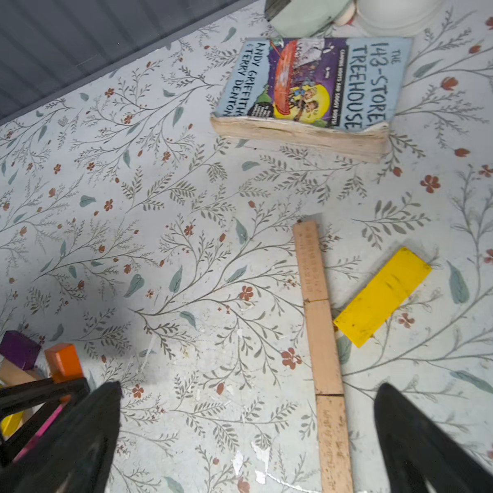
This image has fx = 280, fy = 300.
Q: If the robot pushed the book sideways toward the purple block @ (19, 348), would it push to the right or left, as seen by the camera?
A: left
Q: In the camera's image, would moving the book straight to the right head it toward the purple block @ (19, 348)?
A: no
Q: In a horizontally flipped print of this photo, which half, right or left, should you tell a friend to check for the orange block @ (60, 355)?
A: right
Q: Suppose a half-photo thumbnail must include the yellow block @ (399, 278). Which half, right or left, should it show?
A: right
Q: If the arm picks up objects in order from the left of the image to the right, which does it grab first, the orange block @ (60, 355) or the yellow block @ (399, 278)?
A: the orange block
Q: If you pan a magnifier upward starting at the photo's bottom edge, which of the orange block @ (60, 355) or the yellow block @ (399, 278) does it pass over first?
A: the orange block
